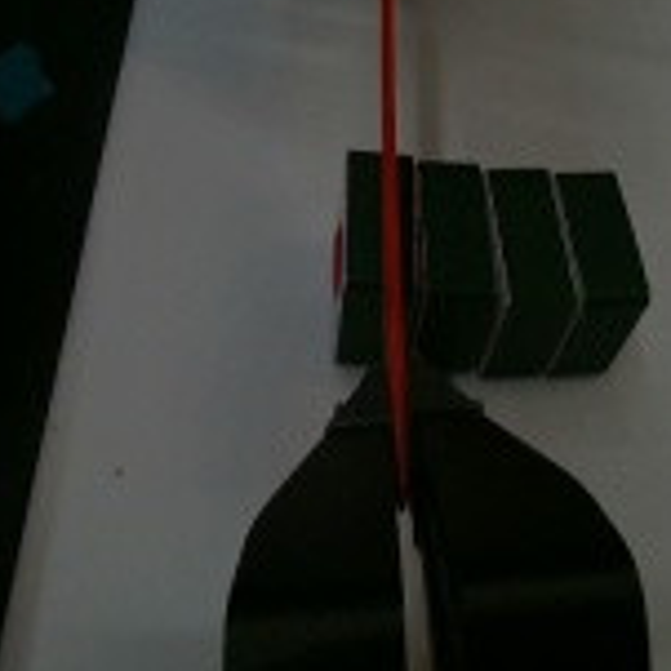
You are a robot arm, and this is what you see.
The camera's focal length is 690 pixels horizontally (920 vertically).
### Q: distance between the surface at column 255, row 482 and the surface at column 326, row 357? Give it in cm. Number only.
3.5

### Work out how far the surface at column 255, row 482 is from the camera's viewpoint. Give it in cm. Number only.
18.8

### What's the distance to the surface at column 322, row 197 from the camera position? Give it in cm. Number only.
22.8

### How far off is the surface at column 548, row 388 from whoever took this picture? Give it in cm. Number only.
20.5

### Need depth of the surface at column 335, row 379 from the camera. Give it in cm. Number only.
20.2

### Can you tell how far the surface at column 326, row 357 is from the camera? Give it in cm. Number only.
20.5

